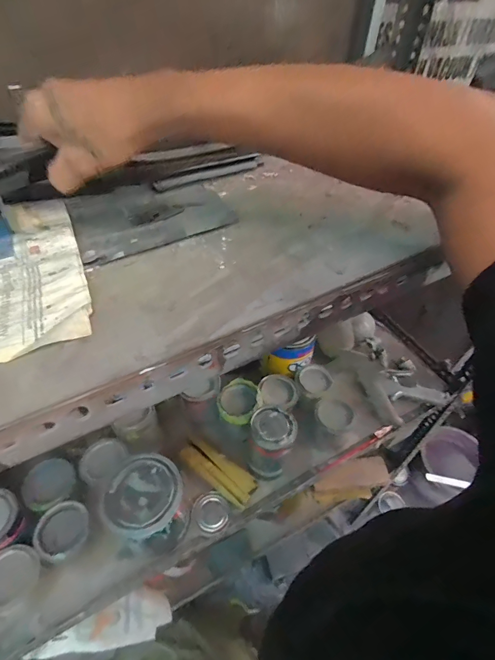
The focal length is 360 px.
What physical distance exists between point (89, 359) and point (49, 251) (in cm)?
14.8

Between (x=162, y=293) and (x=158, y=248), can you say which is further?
(x=158, y=248)

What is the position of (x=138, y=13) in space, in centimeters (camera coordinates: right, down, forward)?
(-15.5, -45.1, 51.7)

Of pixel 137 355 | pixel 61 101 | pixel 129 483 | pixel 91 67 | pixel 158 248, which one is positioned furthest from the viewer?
pixel 91 67

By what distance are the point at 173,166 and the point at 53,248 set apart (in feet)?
0.53

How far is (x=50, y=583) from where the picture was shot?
0.49 m

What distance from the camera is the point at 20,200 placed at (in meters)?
0.34

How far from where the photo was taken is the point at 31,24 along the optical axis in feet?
1.70

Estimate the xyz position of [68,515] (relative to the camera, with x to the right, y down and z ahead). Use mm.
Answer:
(-258, 268, 523)

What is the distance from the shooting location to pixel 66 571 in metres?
0.50

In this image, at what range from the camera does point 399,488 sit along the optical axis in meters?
1.34

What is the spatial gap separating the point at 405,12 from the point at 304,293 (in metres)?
0.57

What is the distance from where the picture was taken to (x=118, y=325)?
26.4 centimetres

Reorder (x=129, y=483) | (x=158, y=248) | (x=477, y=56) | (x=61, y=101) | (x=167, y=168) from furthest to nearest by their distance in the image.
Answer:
1. (x=477, y=56)
2. (x=129, y=483)
3. (x=167, y=168)
4. (x=158, y=248)
5. (x=61, y=101)

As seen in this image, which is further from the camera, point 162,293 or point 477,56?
point 477,56

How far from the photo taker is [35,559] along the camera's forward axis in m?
0.48

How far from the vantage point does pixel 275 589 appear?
1184 mm

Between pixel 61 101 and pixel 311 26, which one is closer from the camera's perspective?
pixel 61 101

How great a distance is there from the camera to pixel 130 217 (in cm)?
37.3

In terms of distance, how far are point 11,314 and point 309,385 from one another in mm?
499

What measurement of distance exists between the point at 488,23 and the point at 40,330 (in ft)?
3.33

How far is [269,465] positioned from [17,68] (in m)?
0.72

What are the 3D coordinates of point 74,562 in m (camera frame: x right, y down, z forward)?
(-0.241, 0.325, 0.506)
